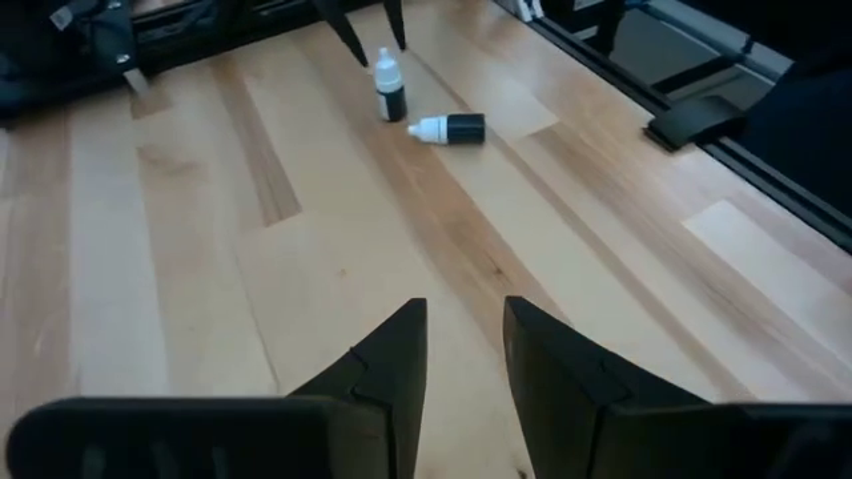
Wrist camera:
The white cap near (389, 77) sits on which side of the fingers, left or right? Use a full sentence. In this image, the white cap near (389, 77) sits on the gripper's left.
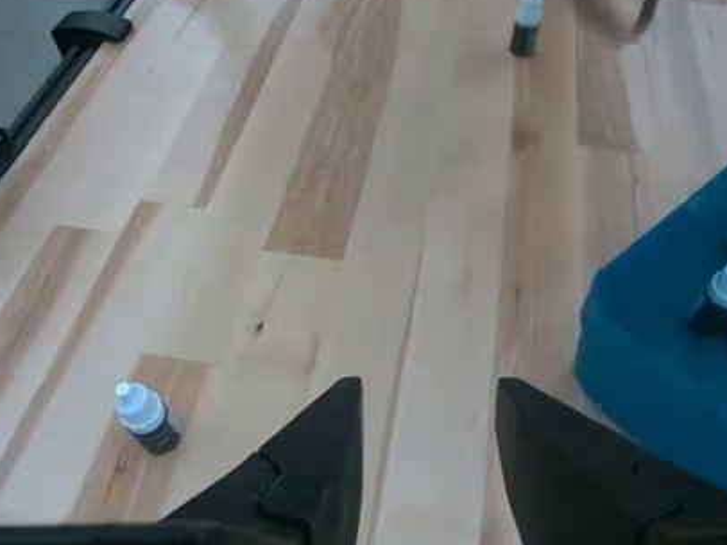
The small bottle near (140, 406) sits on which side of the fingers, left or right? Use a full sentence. In this image, the small bottle near (140, 406) sits on the gripper's left.
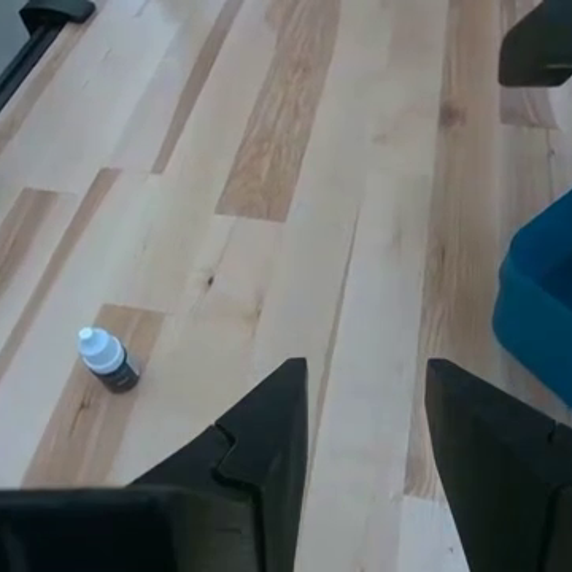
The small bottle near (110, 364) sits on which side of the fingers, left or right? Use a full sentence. In this image, the small bottle near (110, 364) sits on the gripper's left.
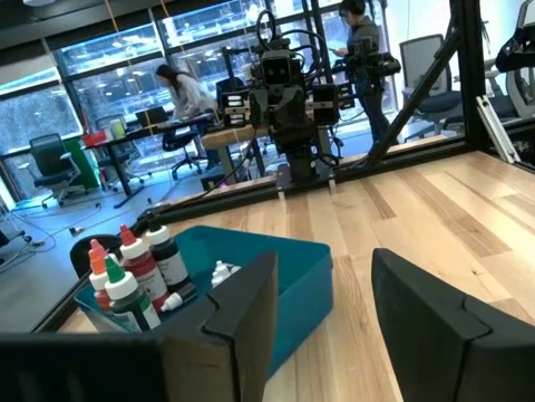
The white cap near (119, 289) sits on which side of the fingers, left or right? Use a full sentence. In this image, the white cap near (119, 289) sits on the gripper's left.
